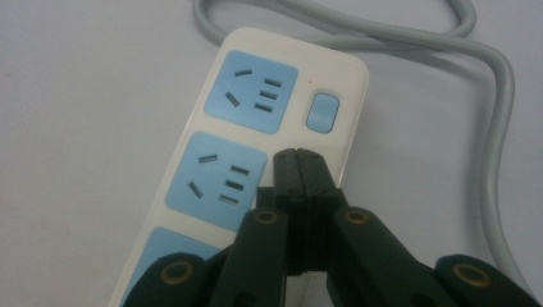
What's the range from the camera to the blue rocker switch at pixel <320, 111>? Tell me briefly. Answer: Depth: 0.12 meters.
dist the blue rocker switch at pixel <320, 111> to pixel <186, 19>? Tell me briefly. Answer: Around 0.11 meters, point to point.
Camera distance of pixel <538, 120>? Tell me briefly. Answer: Roughly 0.14 meters from the viewpoint.
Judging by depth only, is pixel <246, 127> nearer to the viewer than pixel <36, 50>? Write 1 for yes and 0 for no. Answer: 1
